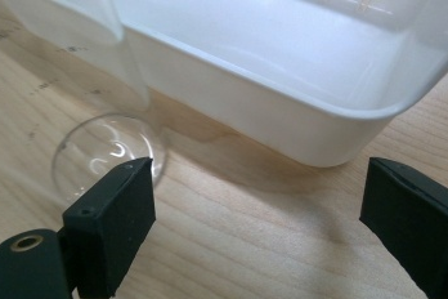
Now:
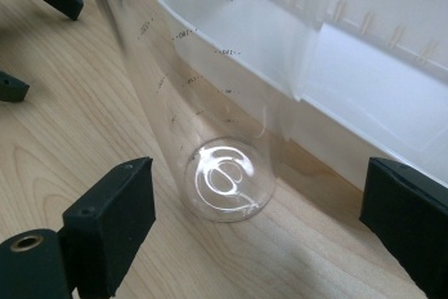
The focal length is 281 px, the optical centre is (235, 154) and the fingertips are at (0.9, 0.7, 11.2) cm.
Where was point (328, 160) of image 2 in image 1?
[231, 120]
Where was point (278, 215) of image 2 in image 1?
[173, 195]
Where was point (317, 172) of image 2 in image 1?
[217, 135]
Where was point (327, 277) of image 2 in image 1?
[240, 259]
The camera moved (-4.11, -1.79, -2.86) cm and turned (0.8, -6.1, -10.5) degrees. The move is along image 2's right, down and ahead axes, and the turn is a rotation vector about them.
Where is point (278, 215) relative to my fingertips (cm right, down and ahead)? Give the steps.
Match in image 1: (173, 195)
Lens distortion: small
Without the rotation = (173, 195) rotated by (-0.8, 6.1, 10.5) degrees = (197, 189)
Shift in x = 197 - 278 = -81 px
Pixels from centre = 197 - 235 = -38 px
Depth = (focal length · move right - pixels from centre · move ahead) / shift = (281 · (-4.11) - (-38) · (-2.86)) / (-81) = (-1154.91 - 108.68) / (-81) = -1263.59 / (-81) = 15.6 cm
Right of the camera = (x - centre x) · depth / focal length = (278 - 235) · 15.6 / 281 = 2.4 cm
Down from the camera = (y - centre y) · depth / focal length = (215 - 154) · 15.6 / 281 = 3.4 cm
From the fingertips = (right, down, depth) - fingertips = (2.4, 3.4, 15.6) - (0.9, 0.7, 11.2) = (1.5, 2.7, 4.4) cm
Would closing now pinch that exact spot? no
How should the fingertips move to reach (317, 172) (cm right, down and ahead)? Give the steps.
Match in image 1: (217, 135)
Lens distortion: small
Without the rotation = (217, 135) rotated by (-0.8, 6.1, 10.5) degrees = (250, 139)
Shift in x = 250 - 317 = -67 px
Pixels from centre = 250 - 235 = 15 px
Depth = (focal length · move right - pixels from centre · move ahead) / shift = (281 · (-4.11) - 15 · (-2.86)) / (-67) = (-1154.91 - (-42.9)) / (-67) = -1112.01 / (-67) = 16.6 cm
Right of the camera = (x - centre x) · depth / focal length = (317 - 235) · 16.6 / 281 = 4.8 cm
Down from the camera = (y - centre y) · depth / focal length = (172 - 154) · 16.6 / 281 = 1.1 cm
From the fingertips = (right, down, depth) - fingertips = (4.8, 1.1, 16.6) - (0.9, 0.7, 11.2) = (3.9, 0.4, 5.4) cm
Would closing now pinch that exact spot? no
